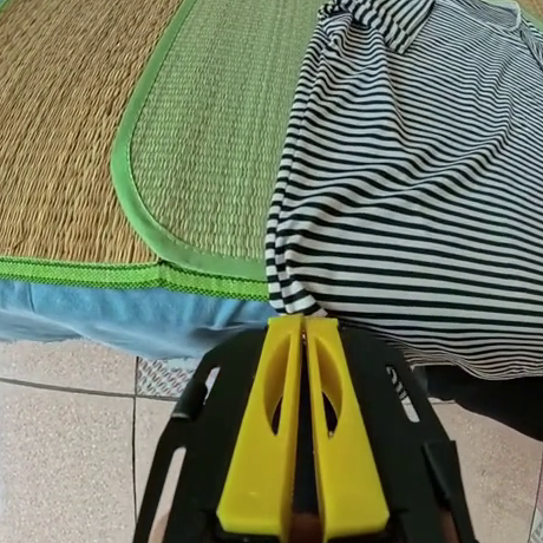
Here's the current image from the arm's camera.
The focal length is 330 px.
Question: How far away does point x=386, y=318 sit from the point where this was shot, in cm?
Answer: 28.2 centimetres, roughly.

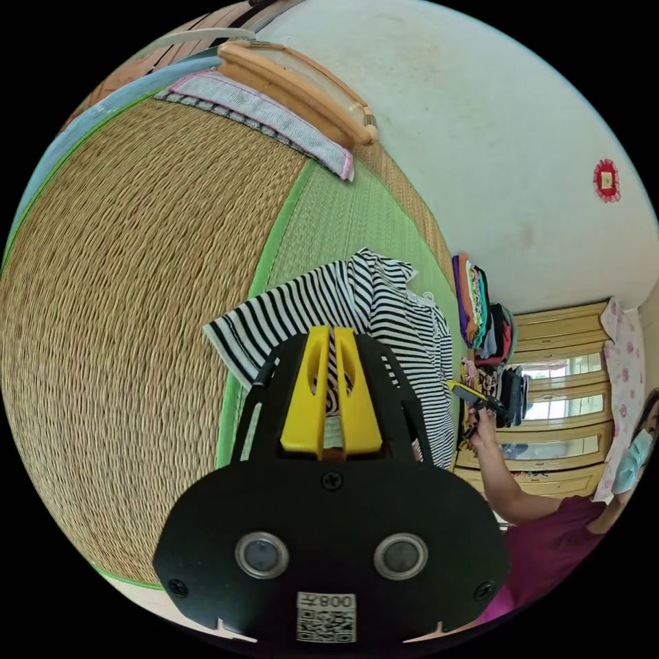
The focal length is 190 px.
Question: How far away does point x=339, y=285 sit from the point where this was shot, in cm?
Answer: 27.5 centimetres, roughly.

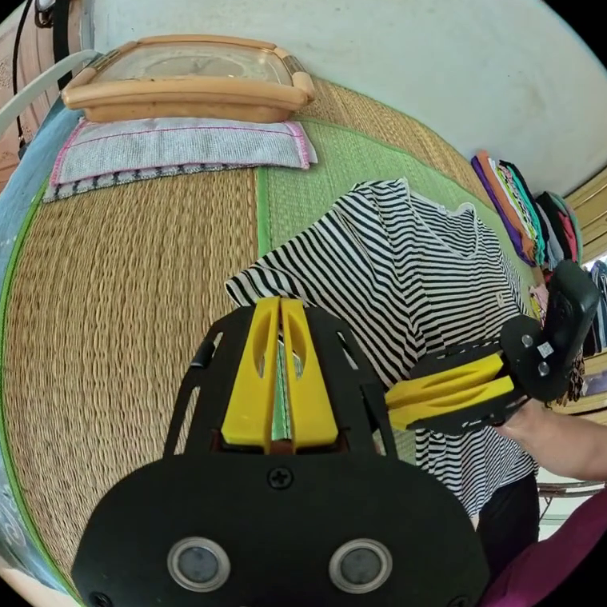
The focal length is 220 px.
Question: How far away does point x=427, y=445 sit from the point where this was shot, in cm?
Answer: 26.7 centimetres, roughly.

